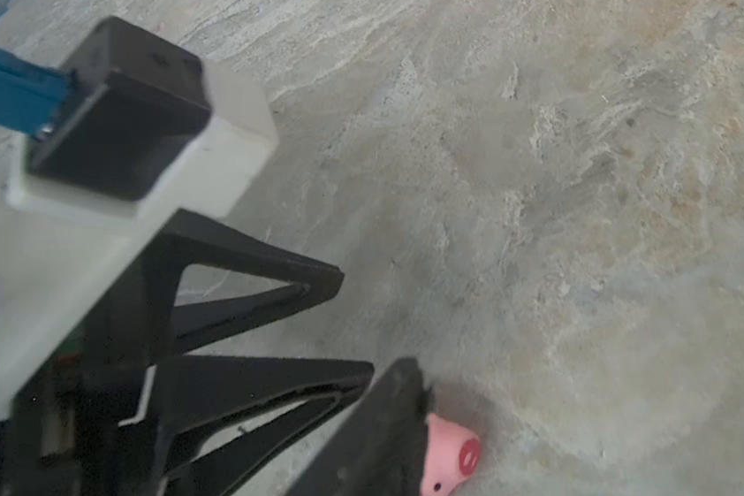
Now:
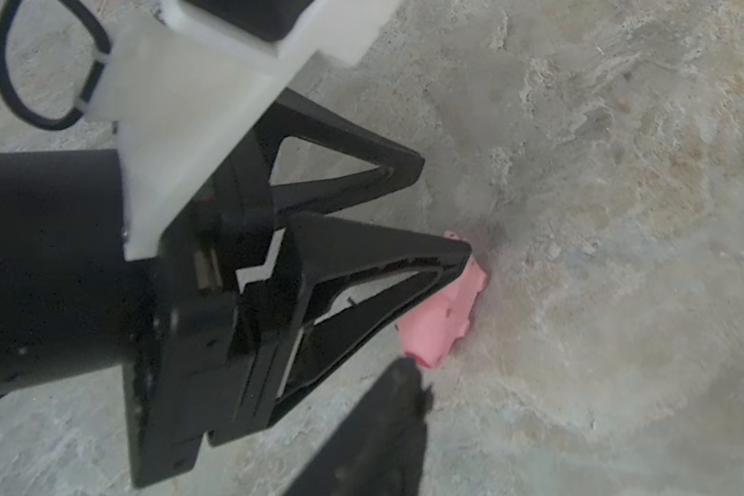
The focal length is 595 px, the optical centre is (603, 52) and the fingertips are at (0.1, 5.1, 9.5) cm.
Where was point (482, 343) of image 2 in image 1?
[498, 377]
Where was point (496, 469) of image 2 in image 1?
out of view
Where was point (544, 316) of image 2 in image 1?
[555, 351]
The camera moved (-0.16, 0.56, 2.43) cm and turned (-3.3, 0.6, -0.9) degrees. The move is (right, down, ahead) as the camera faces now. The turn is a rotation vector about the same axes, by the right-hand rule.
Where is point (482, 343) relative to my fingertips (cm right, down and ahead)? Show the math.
Match in image 1: (498, 377)
Lens distortion: small, but non-square pixels can throw off triangulation
Estimated depth ≈ 25.4 cm
Right of the camera ≈ -5.1 cm
Down from the camera ≈ 11.6 cm
Offset = (right, down, depth) - fingertips = (-5.1, 11.6, 25.4) - (0.1, 5.1, 9.5) = (-5.2, 6.5, 15.9) cm
Would the fingertips close on that exact spot? no
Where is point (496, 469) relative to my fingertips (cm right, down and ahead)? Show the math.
Match in image 1: out of view, so can't triangulate
Estimated depth ≈ 23.0 cm
Right of the camera ≈ -4.1 cm
Down from the camera ≈ 15.1 cm
Offset = (right, down, depth) - fingertips = (-4.1, 15.1, 23.0) - (0.1, 5.1, 9.5) = (-4.2, 10.0, 13.5) cm
Would the fingertips close on that exact spot? no
